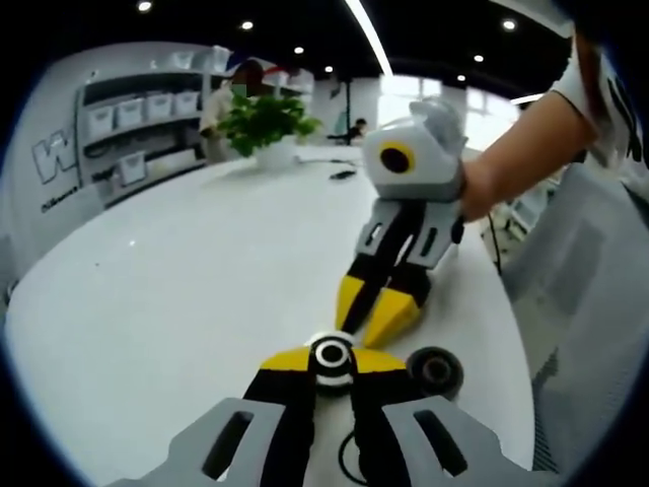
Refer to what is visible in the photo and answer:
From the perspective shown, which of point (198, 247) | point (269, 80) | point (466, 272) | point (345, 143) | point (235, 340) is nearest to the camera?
point (235, 340)

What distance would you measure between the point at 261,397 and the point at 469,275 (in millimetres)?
241

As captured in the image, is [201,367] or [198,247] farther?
[198,247]

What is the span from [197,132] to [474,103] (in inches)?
203.45

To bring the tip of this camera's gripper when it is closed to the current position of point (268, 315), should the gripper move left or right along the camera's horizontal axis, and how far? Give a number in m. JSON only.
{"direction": "left", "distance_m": 0.054}

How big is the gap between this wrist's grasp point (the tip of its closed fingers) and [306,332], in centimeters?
4.6

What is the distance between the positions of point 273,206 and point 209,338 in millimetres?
292

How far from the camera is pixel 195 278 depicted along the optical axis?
207 millimetres

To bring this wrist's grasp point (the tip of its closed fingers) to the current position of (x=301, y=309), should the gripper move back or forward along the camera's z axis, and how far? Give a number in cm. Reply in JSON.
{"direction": "forward", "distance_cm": 6.1}

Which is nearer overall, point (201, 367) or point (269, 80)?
point (201, 367)

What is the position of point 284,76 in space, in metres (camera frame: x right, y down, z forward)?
(-0.709, -2.818, 2.638)

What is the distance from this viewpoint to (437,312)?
0.552ft

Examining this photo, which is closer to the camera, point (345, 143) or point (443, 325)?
point (443, 325)

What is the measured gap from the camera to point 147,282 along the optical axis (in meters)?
0.194

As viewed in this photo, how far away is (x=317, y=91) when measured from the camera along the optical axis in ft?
12.837

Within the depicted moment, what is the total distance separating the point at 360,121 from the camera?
154.18 inches

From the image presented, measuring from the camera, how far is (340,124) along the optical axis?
1.847m

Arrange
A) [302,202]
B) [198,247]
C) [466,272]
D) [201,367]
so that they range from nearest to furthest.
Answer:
[201,367]
[466,272]
[198,247]
[302,202]

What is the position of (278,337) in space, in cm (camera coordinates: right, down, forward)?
(-3.8, 6.7, 15.1)

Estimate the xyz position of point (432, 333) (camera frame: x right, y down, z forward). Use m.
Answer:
(0.085, 0.068, 0.150)

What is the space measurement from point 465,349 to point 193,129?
9.897ft

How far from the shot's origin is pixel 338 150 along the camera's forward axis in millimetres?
1260

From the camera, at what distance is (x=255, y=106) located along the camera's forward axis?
58.2 cm

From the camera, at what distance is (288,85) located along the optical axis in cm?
283.2

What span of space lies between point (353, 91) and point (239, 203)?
16.265ft

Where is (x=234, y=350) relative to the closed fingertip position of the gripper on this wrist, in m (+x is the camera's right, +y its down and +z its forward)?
(-0.073, 0.017, 0.022)

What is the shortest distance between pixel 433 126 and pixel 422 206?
0.228 feet
